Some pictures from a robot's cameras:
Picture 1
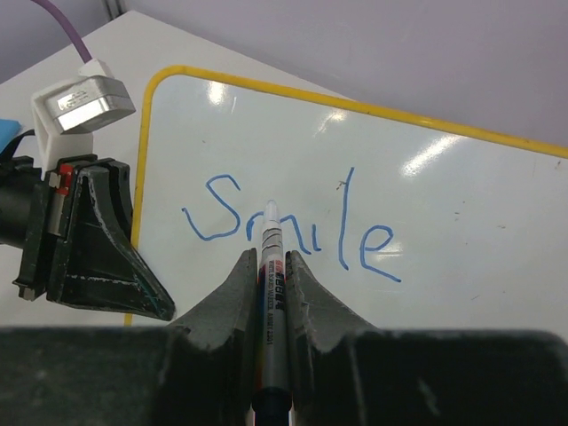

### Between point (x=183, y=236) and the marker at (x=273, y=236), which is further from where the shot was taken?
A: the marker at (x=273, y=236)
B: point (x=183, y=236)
B

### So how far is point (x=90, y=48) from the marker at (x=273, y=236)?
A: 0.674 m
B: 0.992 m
A

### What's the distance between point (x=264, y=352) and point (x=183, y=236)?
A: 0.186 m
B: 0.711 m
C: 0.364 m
A

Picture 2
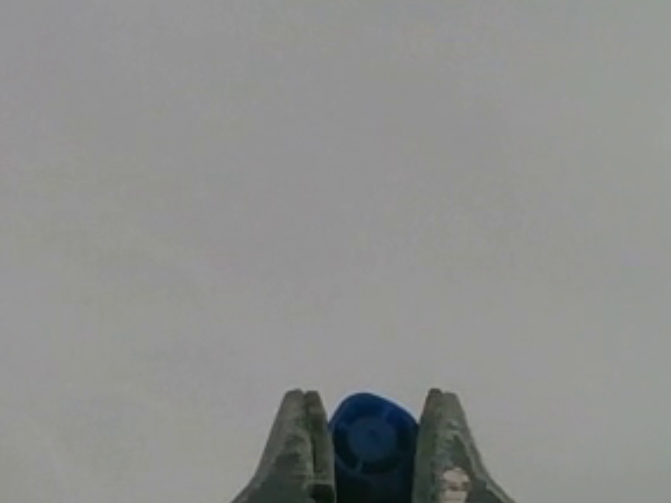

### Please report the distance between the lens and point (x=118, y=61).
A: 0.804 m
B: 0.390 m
A

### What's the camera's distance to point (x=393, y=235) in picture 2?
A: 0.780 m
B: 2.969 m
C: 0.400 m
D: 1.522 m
A

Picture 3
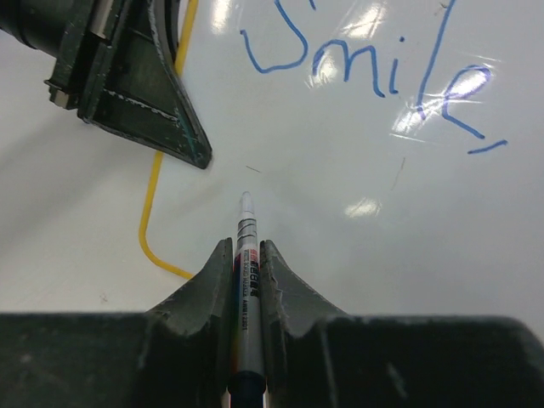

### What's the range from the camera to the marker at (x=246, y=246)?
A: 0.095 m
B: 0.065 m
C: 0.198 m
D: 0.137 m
D

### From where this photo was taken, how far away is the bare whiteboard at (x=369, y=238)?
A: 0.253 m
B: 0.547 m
A

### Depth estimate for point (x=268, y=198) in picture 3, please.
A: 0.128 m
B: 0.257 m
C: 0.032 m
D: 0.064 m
B

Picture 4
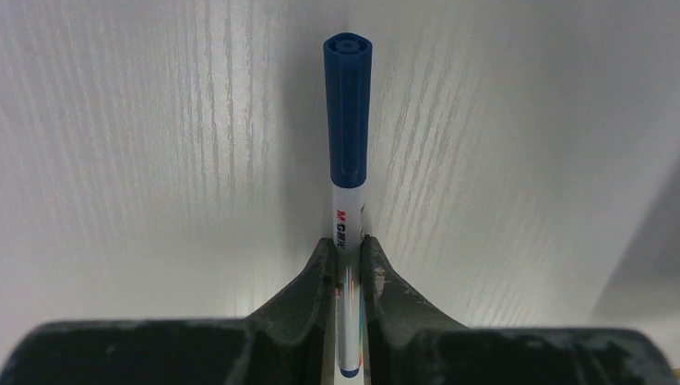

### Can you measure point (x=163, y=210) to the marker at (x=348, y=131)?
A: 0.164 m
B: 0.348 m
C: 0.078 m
C

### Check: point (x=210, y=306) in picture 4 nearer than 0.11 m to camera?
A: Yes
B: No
B

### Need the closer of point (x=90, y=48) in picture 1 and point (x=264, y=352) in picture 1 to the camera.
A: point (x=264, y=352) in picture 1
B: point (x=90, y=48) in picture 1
A

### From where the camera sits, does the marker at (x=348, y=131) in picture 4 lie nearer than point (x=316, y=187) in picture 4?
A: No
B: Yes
B

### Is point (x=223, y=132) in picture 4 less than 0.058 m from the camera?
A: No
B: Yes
A

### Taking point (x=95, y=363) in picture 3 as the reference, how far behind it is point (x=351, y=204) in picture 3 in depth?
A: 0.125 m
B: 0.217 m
B

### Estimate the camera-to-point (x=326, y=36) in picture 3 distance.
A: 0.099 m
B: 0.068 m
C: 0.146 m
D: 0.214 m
D

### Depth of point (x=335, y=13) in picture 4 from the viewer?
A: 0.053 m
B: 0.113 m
B

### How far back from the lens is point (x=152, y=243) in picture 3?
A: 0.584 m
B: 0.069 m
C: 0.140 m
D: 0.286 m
D

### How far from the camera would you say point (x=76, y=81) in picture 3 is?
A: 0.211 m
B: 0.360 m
A

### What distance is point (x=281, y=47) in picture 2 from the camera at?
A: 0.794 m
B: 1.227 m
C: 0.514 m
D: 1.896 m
A

